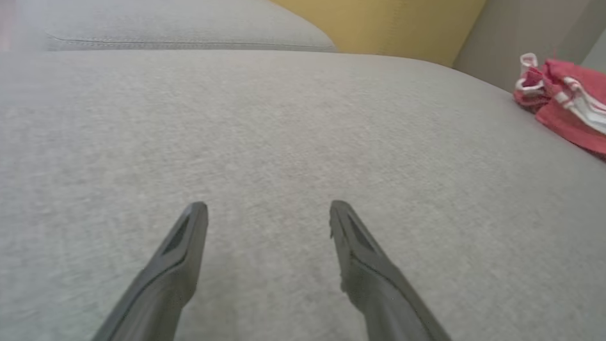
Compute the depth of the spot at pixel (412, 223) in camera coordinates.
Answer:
Around 15.4 centimetres.
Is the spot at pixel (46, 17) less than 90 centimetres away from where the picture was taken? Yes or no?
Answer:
Yes.
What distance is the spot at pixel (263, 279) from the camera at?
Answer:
Around 10.6 centimetres.
